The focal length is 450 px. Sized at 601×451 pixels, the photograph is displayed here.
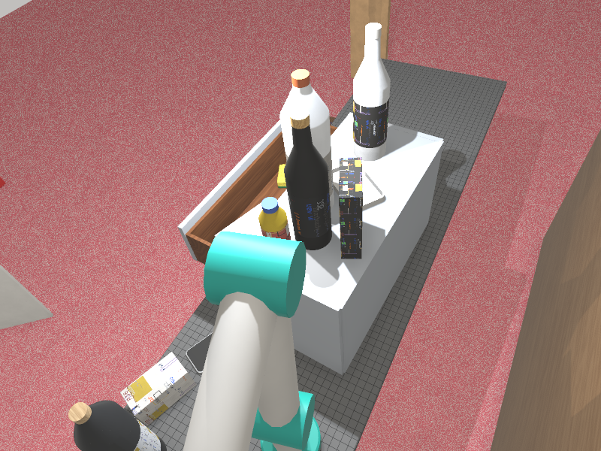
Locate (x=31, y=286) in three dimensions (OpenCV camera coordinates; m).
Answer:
(-1.352, 0.307, 2.259)

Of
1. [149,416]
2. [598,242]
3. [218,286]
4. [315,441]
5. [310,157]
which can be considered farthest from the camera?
[598,242]

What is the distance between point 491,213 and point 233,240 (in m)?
2.023

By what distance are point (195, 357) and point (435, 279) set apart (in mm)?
1314

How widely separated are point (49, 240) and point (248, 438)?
2343mm

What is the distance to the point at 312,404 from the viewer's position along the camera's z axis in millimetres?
821

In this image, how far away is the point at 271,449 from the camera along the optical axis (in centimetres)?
91.7

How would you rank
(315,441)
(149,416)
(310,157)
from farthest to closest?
1. (149,416)
2. (315,441)
3. (310,157)

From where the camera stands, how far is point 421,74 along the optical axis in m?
1.760

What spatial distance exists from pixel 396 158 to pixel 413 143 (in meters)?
0.065

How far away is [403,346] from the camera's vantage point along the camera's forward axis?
187.9 cm

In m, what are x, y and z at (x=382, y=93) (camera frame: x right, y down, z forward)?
(0.166, -0.266, 0.906)

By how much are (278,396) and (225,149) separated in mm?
2252

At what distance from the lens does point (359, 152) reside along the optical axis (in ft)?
3.393

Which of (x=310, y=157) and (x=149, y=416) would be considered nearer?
(x=310, y=157)

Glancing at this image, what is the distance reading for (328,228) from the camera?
0.870 meters

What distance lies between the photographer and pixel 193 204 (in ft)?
8.251

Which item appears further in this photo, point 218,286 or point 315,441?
point 315,441

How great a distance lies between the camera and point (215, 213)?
1066 mm

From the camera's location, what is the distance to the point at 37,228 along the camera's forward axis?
2.515 m

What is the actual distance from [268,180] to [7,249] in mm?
1945

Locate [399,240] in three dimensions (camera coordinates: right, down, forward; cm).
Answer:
(22.6, 3.5, 102.9)
